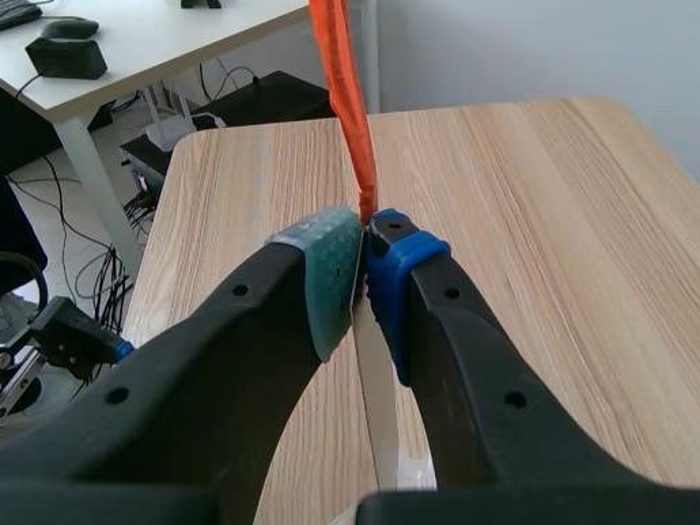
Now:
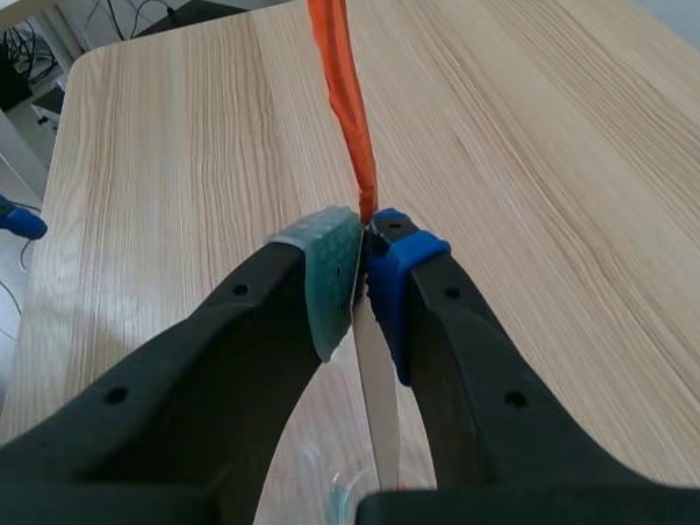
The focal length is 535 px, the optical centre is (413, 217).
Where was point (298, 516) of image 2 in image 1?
out of view
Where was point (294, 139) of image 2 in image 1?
hidden
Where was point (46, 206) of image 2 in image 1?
[140, 279]
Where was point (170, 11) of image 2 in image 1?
[255, 79]
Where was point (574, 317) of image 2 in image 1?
hidden
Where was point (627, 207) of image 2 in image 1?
[653, 376]
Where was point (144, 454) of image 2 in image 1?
on the gripper
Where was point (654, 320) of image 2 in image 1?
hidden
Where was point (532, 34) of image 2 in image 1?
[586, 185]
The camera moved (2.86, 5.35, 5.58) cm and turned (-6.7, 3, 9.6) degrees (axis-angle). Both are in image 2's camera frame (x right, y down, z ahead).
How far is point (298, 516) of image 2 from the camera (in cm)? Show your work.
Match in image 1: out of view, so can't triangulate
Depth by eye ≈ 27.1 cm
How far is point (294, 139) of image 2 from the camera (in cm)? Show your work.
Match in image 1: hidden, so can't triangulate
Depth by eye ≈ 46.8 cm
